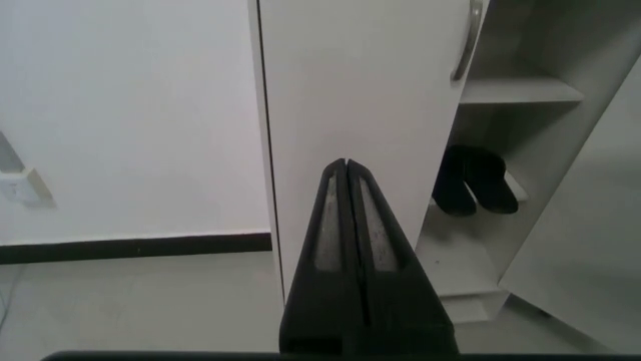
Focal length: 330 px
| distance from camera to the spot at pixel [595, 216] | 0.465 m |
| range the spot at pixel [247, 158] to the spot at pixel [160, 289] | 0.378 m |
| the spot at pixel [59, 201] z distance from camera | 0.699 m |
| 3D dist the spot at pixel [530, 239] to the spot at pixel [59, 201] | 0.922 m |
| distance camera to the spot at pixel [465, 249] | 0.710 m |
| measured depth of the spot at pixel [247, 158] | 0.677 m |
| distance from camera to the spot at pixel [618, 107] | 0.393 m |
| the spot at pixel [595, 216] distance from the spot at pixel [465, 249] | 0.274 m |
